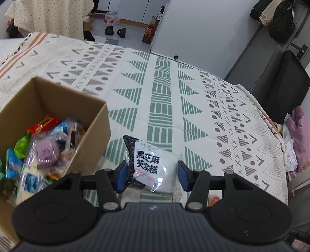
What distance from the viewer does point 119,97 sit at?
335 millimetres

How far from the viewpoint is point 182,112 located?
1.198 ft

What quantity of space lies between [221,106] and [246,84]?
1029mm

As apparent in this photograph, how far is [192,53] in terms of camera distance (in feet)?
4.47

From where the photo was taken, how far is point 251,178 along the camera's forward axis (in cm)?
30.0

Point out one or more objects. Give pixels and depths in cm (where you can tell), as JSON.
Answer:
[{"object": "table", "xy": [164, 97], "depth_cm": 38.5}, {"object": "cardboard box", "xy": [92, 118]}]

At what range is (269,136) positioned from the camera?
0.40 meters

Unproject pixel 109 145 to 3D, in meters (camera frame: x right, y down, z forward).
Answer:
(-0.080, 0.029, 0.253)

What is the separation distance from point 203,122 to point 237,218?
0.34 meters

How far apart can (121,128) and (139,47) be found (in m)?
1.59

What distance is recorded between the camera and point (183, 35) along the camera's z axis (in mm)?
1216

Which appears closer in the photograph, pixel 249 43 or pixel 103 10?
pixel 249 43

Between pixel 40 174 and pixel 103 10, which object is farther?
pixel 103 10

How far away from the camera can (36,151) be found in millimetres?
151

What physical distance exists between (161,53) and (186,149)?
4.648ft

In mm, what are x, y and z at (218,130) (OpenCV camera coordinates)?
(179, 3, 368)

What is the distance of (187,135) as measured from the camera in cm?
32.5

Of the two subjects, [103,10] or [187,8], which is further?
[103,10]
